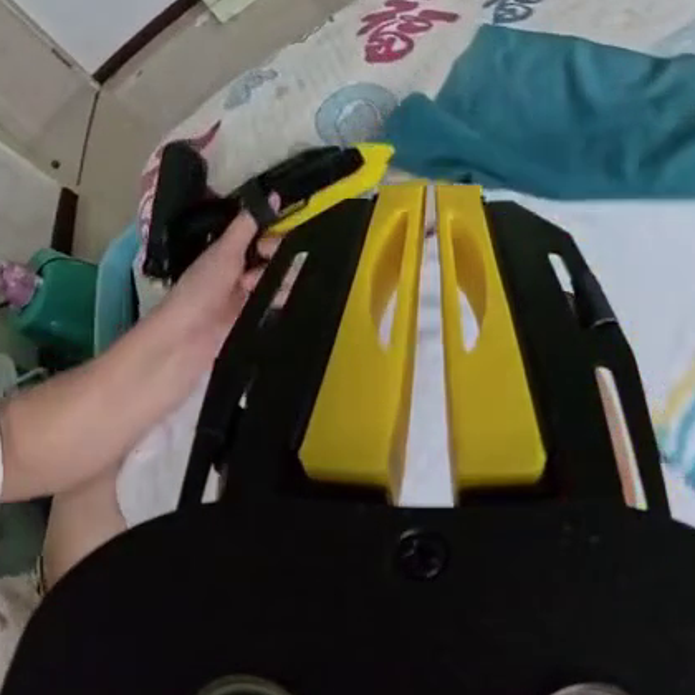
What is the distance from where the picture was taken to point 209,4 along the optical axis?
1.822 m

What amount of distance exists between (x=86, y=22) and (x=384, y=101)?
2.923 meters

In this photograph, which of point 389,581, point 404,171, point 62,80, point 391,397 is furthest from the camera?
point 62,80

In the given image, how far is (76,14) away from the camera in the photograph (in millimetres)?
2095

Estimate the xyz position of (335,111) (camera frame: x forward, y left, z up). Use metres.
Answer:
(0.431, 0.018, 0.235)

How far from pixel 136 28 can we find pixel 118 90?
431 millimetres

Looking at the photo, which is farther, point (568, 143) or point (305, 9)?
point (305, 9)

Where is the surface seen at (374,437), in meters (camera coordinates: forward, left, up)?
(0.071, -0.004, -0.014)

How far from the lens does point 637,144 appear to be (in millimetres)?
243

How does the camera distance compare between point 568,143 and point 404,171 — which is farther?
point 404,171

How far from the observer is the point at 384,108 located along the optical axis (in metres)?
0.396

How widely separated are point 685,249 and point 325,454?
24.7 cm

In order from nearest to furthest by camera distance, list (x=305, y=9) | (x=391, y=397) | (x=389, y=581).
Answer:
(x=389, y=581), (x=391, y=397), (x=305, y=9)

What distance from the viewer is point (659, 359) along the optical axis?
21.2cm

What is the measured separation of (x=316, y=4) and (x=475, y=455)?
204.9cm

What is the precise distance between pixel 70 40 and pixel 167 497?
310.5 cm

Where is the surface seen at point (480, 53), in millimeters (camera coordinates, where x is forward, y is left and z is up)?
(346, -116, 258)

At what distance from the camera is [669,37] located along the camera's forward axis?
25.7cm

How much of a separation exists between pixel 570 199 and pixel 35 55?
301.9cm

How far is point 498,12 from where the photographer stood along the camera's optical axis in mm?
364

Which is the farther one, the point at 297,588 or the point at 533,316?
the point at 533,316

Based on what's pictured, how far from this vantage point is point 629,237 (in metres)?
0.234

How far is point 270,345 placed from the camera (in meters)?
0.083
